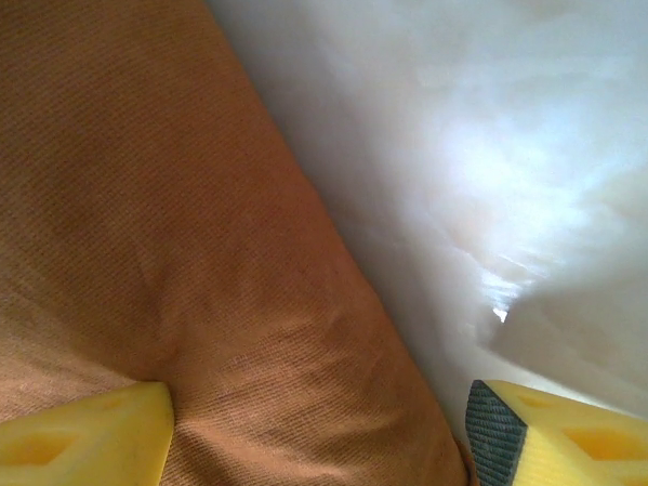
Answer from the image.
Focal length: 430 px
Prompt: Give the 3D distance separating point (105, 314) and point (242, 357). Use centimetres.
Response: 2.9 cm.

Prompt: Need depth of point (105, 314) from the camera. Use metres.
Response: 0.081 m.

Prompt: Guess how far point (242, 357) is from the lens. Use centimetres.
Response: 9.2 cm.

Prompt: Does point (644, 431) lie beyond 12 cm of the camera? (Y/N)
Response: N.

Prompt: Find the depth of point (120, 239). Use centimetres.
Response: 7.7 cm.

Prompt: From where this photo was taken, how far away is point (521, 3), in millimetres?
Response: 65 mm.

